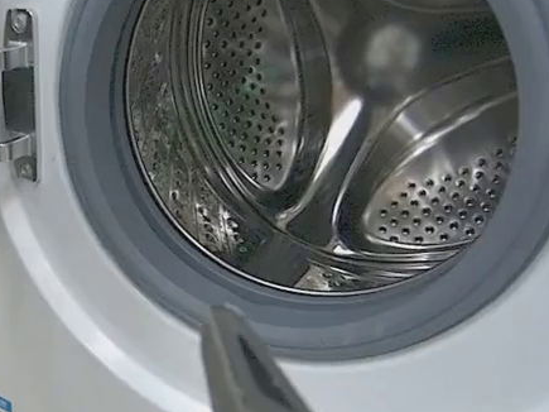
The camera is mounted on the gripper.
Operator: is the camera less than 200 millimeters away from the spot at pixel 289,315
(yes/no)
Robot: No.
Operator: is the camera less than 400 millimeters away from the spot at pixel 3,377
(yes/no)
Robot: No.
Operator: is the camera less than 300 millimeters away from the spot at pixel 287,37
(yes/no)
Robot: No.
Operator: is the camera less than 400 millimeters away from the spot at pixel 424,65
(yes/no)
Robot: No.
